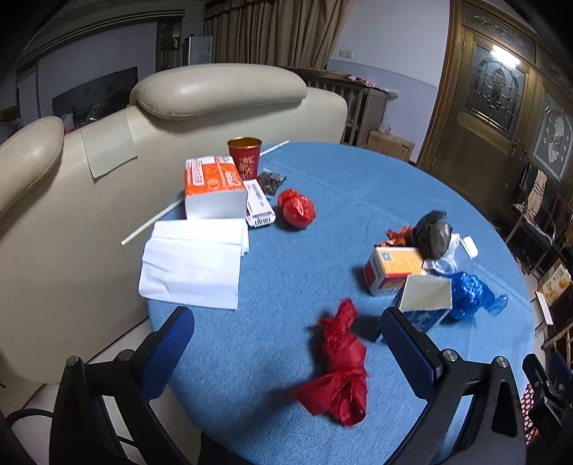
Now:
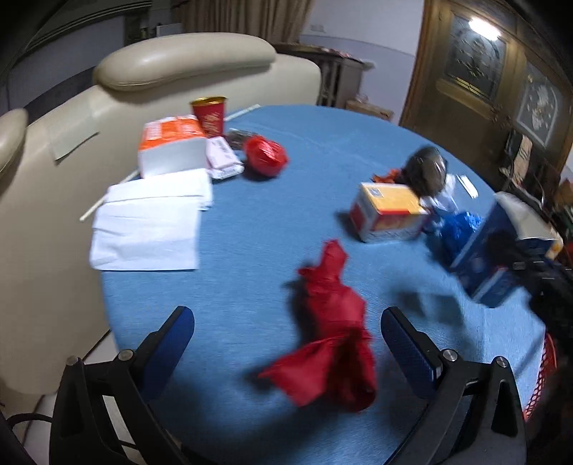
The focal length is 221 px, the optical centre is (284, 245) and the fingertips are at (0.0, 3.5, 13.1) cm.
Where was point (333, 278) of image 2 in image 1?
[344, 329]
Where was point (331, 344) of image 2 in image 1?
[338, 378]
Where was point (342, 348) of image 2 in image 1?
[345, 381]
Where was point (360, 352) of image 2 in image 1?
[358, 384]
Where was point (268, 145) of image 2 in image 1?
[299, 201]
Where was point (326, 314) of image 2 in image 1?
[336, 355]
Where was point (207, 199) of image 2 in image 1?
[245, 247]
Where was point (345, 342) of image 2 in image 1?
[348, 376]
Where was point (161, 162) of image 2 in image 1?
[204, 207]
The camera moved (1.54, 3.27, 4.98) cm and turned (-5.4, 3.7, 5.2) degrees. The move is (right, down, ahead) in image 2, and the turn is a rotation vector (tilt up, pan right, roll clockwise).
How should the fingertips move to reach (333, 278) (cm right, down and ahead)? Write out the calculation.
Match in image 1: (344, 329)
Lens distortion: too large to triangulate
Depth by eye ≈ 15.3 cm
Right of the camera = (x - centre x) × depth / focal length = (333 - 284) × 15.3 / 221 = 3.4 cm
Down from the camera = (y - centre y) × depth / focal length = (278 - 245) × 15.3 / 221 = 2.3 cm
From the fingertips = (right, down, depth) - fingertips = (3.4, 2.3, 15.3) - (0.0, 3.5, 13.1) = (3.4, -1.2, 2.2) cm
Would closing now pinch that exact spot? no
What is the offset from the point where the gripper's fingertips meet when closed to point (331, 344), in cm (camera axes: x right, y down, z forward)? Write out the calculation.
Match in image 1: (338, 378)
Lens distortion: too large to triangulate
Depth by eye ≈ 11.5 cm
Right of the camera ≈ 2.7 cm
Down from the camera ≈ 5.7 cm
From the fingertips = (right, down, depth) - fingertips = (2.7, 5.7, 11.5) - (0.0, 3.5, 13.1) = (2.7, 2.2, -1.6) cm
Would closing now pinch that exact spot? maybe
